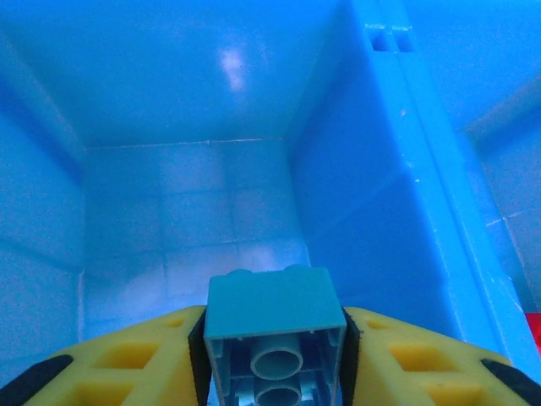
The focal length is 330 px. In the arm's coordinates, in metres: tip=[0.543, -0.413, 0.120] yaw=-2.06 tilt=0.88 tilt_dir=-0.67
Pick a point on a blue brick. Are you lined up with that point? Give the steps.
Blue brick: pixel (272, 306)
Where the gripper would land if lowered vertically: (274, 323)
Offset right in the picture ≈ -0.004 m
Offset up in the picture ≈ 0.003 m
Picture right, in the arm's axes = (cos(yaw), sin(yaw)) = (cos(-2.06), sin(-2.06)) = (-0.470, -0.883)
Picture up, in the arm's axes = (-sin(yaw), cos(yaw)) = (0.883, -0.470)
Move = offset right · picture right + offset up · picture up = -0.004 · (-0.470, -0.883) + 0.003 · (0.883, -0.470) = (0.005, 0.002) m
Goal = tip + move = (0.543, -0.413) + (0.005, 0.002) = (0.548, -0.411) m
Length of the move = √(0.005² + 0.002²) = 0.005 m
Lined up (within 0.02 m)? 0.005 < 0.02, so yes
